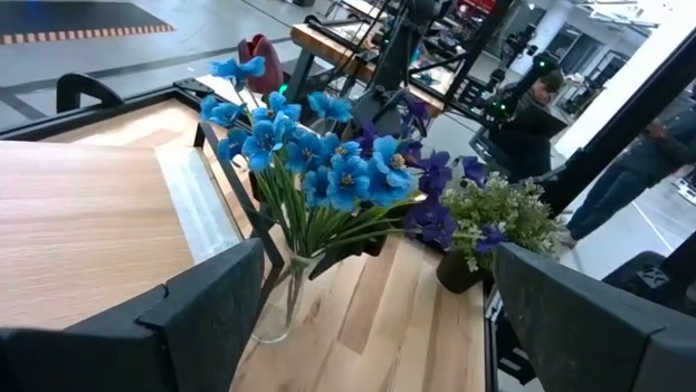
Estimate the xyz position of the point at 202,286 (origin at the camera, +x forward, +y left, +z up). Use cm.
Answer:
(7.4, 3.0, -1.8)

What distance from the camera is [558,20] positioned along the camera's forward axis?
3951 mm

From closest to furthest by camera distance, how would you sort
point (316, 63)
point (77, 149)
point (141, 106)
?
point (77, 149)
point (141, 106)
point (316, 63)

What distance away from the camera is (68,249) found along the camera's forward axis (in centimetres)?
25.8

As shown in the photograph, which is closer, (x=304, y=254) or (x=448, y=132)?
(x=304, y=254)

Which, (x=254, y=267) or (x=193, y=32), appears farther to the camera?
(x=193, y=32)

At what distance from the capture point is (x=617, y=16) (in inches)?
148.84

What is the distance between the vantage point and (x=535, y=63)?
151.7 cm

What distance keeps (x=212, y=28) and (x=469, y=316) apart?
12.112 ft

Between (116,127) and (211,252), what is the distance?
1.385 ft

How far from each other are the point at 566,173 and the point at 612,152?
0.07 m

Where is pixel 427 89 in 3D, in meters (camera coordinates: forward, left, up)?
(1.721, -0.379, 0.507)

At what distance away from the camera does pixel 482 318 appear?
0.62 m

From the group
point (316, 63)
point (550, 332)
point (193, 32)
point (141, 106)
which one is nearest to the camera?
point (550, 332)

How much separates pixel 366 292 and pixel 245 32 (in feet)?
12.57

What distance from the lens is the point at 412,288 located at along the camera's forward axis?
0.61 metres

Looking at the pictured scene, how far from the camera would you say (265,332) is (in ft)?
1.43

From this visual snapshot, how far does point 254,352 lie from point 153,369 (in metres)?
0.39

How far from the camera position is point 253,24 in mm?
4057

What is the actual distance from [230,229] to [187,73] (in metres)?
2.66

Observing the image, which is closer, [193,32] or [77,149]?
[77,149]

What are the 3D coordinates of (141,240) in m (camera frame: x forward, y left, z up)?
(0.289, 0.165, -0.036)

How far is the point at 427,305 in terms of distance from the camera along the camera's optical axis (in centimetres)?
59.0
